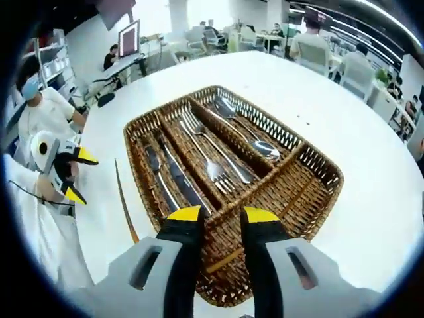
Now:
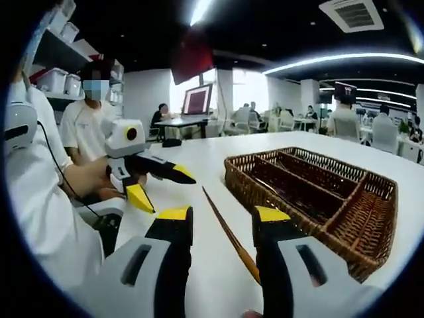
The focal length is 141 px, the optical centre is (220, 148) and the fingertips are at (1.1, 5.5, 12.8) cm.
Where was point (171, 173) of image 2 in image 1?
[80, 159]
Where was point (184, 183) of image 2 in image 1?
[92, 164]
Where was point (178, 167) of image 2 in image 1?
[82, 152]
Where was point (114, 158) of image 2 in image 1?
[48, 172]
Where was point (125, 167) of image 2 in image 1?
[57, 175]
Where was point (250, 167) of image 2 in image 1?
[154, 126]
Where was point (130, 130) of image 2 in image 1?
[41, 146]
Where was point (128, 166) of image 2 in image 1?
[59, 171]
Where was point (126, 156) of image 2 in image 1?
[54, 163]
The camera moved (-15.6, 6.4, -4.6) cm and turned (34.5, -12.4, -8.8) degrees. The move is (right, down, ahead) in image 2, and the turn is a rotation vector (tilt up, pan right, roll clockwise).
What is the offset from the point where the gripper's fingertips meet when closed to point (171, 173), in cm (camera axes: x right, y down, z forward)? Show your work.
Same point in image 1: (80, 159)
Lens distortion: too large to triangulate
Estimated depth ~ 23.0 cm
Right of the camera ~ -8.3 cm
Down from the camera ~ 4.3 cm
From the fingertips = (right, down, depth) - fingertips = (-8.3, 4.3, 23.0) - (1.1, 5.5, 12.8) = (-9.4, -1.2, 10.2) cm
If I closed now, would that point be between the fingertips? no
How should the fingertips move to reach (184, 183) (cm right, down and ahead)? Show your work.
Same point in image 1: (92, 164)
Lens distortion: too large to triangulate
Estimated depth ~ 22.9 cm
Right of the camera ~ -6.1 cm
Down from the camera ~ 5.9 cm
From the fingertips = (right, down, depth) - fingertips = (-6.1, 5.9, 22.9) - (1.1, 5.5, 12.8) = (-7.2, 0.4, 10.1) cm
If I closed now, would that point be between the fingertips? no
